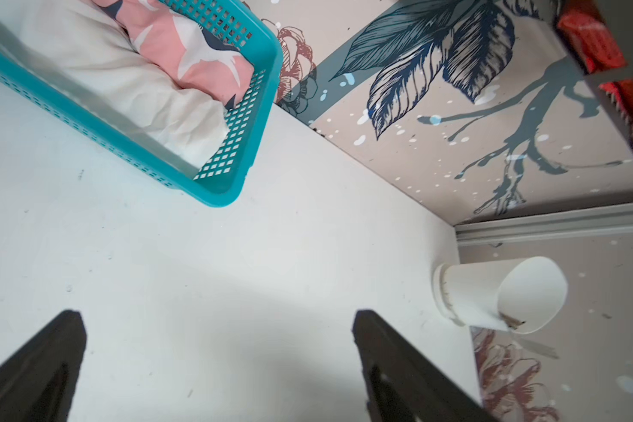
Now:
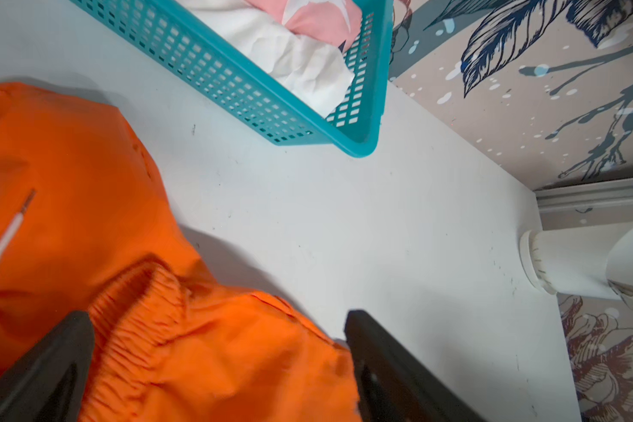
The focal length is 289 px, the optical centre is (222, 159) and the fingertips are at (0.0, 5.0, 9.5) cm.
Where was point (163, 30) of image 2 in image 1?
[24, 93]
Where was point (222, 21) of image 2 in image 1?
[103, 79]
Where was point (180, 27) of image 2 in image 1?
[33, 93]
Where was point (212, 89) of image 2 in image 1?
[93, 139]
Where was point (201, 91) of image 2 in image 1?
[91, 139]
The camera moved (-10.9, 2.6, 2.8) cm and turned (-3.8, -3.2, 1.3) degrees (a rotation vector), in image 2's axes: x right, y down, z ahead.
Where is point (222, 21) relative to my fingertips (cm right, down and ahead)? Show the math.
Same point in image 1: (103, 79)
Lens distortion: small
Corrected for the turn = (103, 79) rotated by (3.8, 3.2, -1.3) degrees = (117, 62)
Disparity in x = 117 − 222 = -105 px
Pixels from centre = 117 − 222 = -105 px
Depth = (focal length × move right − pixels from centre × move ahead) ÷ disparity = (289 × (-10.9) − (-105) × 2.8) ÷ (-105) = (-3150.1 − (-294)) ÷ (-105) = -2856.1 ÷ (-105) = 27.2 cm
Right of the camera ≈ 0.0 cm
Down from the camera ≈ -12.2 cm
From the fingertips = (right, down, depth) − fingertips = (0.0, -12.2, 27.2) − (0.0, 5.0, 9.5) = (0.0, -17.2, 17.7) cm
Between the fingers? no
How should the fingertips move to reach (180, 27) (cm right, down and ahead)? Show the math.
Same point in image 1: (33, 93)
Lens distortion: small
Corrected for the turn = (33, 93) rotated by (3.8, 3.2, -1.3) degrees = (51, 79)
Disparity in x = 51 − 180 = -129 px
Pixels from centre = 51 − 222 = -171 px
Depth = (focal length × move right − pixels from centre × move ahead) ÷ disparity = (289 × (-10.9) − (-171) × 2.8) ÷ (-129) = (-3150.1 − (-478.8)) ÷ (-129) = -2671.3 ÷ (-129) = 20.7 cm
Right of the camera ≈ -3.0 cm
Down from the camera ≈ -8.9 cm
From the fingertips = (right, down, depth) − fingertips = (-3.0, -8.9, 20.7) − (0.0, 5.0, 9.5) = (-3.0, -13.9, 11.2) cm
Between the fingers? no
